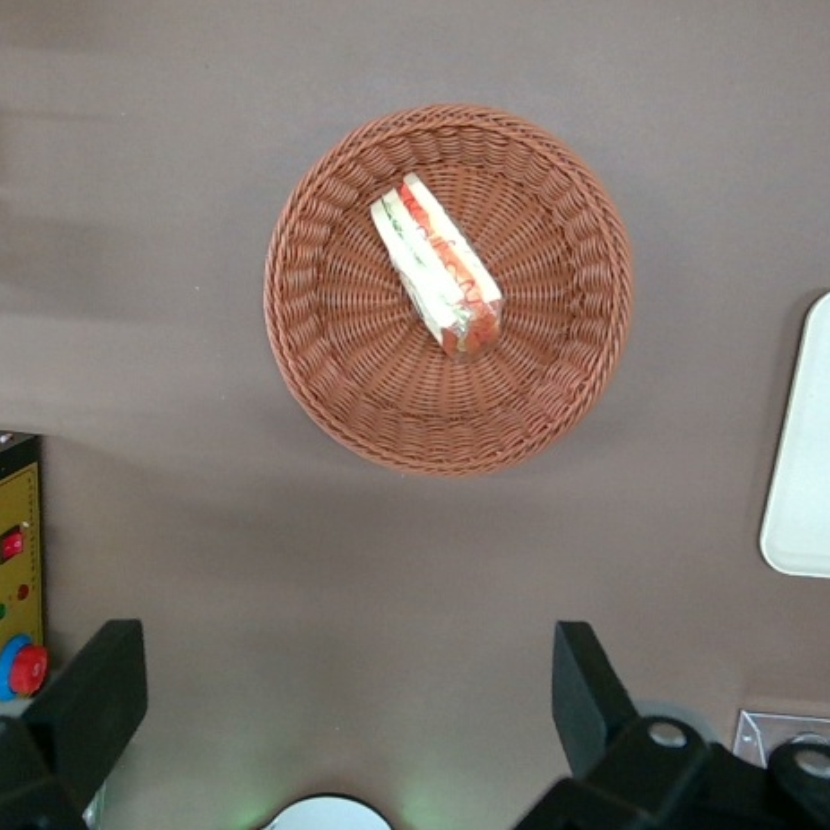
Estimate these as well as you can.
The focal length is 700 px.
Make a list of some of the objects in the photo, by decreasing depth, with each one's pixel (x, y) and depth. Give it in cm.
1. brown wicker basket: [346, 337]; 60.5 cm
2. packaged bread: [443, 276]; 49.5 cm

